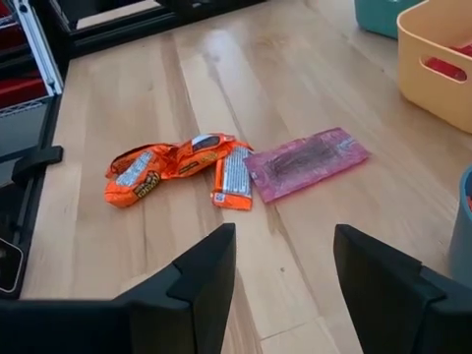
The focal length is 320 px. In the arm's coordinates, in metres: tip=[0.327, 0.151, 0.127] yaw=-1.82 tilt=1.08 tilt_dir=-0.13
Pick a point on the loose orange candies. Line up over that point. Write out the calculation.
Loose orange candies: at (182, 168)
Going straight down, the gripper lands at: (319, 338)
Gap right in the picture ≈ -0.112 m
Gap up in the picture ≈ 0.154 m
Picture right, in the arm's axes = (cos(yaw), sin(yaw)) = (cos(-1.82), sin(-1.82)) = (-0.247, -0.969)
Picture up, in the arm's axes = (-sin(yaw), cos(yaw)) = (0.969, -0.247)
Move = gap right × picture right + gap up × picture up = -0.112 × (-0.247, -0.969) + 0.154 × (0.969, -0.247) = (0.177, 0.070) m
Target = tip + move = (0.327, 0.151) + (0.177, 0.070) = (0.504, 0.221) m
Length of the move = √(0.177² + 0.070²) = 0.190 m
Lined up before the move (within 0.02 m)? 0.190 ≥ 0.02, so no
